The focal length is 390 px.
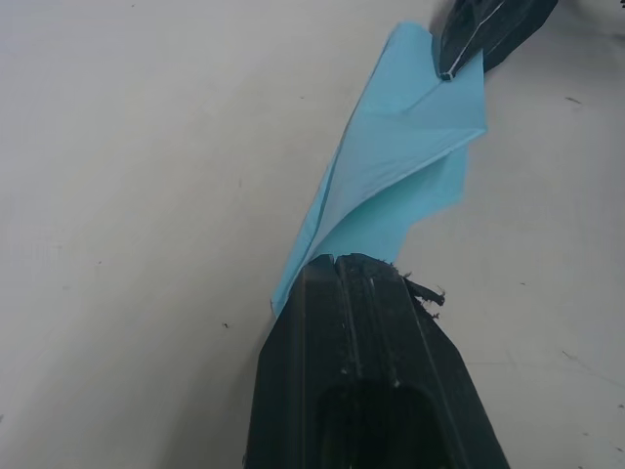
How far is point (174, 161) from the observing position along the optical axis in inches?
5.10

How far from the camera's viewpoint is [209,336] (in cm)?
10.0

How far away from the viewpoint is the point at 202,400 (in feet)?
0.302

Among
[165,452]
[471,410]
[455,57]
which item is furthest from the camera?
[455,57]

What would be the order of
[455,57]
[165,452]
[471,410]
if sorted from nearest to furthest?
[471,410] → [165,452] → [455,57]

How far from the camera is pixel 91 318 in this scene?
0.101 meters

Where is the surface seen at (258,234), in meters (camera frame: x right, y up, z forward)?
(-0.016, 0.000, 0.115)

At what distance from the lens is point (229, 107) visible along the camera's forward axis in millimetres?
142

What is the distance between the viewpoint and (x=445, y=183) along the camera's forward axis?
0.120 metres

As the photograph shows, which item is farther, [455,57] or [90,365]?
[455,57]

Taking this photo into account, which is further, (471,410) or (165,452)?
(165,452)

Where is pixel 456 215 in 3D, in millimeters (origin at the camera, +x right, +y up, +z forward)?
(46, 6, 122)

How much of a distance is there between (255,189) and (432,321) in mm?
76

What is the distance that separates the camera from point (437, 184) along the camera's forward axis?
0.386 ft

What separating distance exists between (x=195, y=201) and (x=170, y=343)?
45mm

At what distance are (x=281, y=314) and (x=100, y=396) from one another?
0.183 ft

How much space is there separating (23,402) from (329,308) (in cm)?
8.2

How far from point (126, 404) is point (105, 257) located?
0.042 meters

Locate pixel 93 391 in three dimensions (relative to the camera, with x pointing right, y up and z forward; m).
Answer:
(-0.054, -0.038, 0.092)

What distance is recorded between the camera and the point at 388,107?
133 millimetres

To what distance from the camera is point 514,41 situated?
0.136m

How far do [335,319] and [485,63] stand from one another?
0.392 ft

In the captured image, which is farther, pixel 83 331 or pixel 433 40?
pixel 433 40
